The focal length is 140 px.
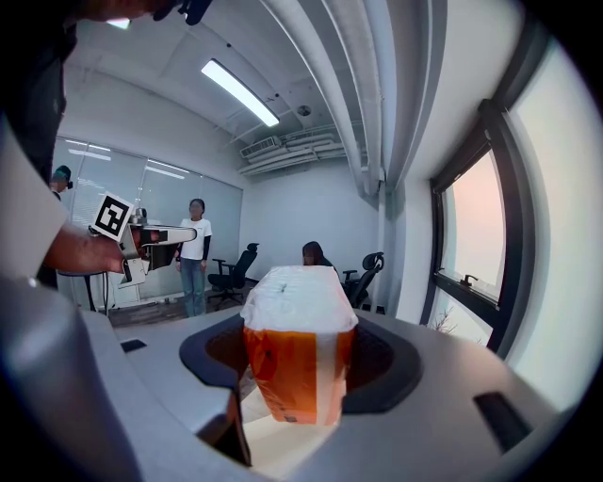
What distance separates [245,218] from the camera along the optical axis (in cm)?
347.0

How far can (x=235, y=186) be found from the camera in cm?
315.1

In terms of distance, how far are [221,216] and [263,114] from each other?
2258 millimetres

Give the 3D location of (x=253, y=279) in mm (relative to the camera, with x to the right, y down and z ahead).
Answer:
(-1204, 993, 3421)

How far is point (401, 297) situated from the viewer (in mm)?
1148

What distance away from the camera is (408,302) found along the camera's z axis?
44.03 inches

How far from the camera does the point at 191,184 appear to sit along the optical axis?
2.261 m

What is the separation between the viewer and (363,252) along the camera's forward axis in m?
2.360

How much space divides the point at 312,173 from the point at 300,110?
51.70 inches

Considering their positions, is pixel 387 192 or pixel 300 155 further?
pixel 300 155

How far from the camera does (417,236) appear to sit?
1.093 meters

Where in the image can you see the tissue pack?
[297,352]

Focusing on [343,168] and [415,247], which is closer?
[415,247]

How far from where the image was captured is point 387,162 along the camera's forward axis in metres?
1.386

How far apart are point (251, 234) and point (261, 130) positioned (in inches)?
94.51

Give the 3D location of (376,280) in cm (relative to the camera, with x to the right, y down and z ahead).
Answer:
(108.2, 58.3, 188.0)

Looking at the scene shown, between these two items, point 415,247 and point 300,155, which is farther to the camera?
point 300,155

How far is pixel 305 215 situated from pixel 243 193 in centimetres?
183.6
